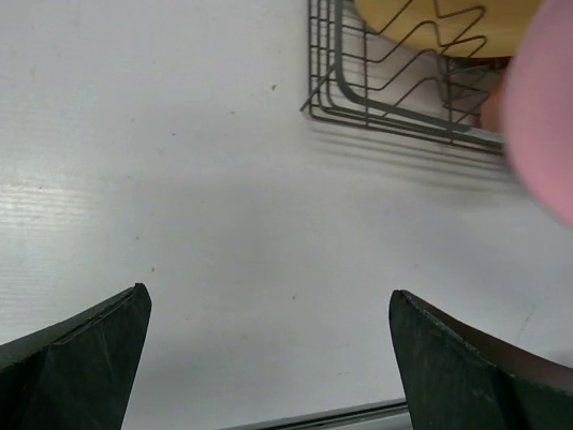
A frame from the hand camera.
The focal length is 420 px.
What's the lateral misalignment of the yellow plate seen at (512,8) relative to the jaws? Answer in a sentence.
To be in line with the yellow plate seen at (512,8), the fingertips should slide 20.9 centimeters right.

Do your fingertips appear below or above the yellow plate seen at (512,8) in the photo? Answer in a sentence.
The fingertips appear below the yellow plate seen at (512,8) in the photo.

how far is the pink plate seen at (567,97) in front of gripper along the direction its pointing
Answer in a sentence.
The forward offset of the pink plate seen at (567,97) from the gripper's fingertips along the gripper's axis is 11.5 centimeters.

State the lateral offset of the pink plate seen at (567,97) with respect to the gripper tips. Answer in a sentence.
The lateral offset of the pink plate seen at (567,97) from the gripper fingertips is 14.9 centimeters right.

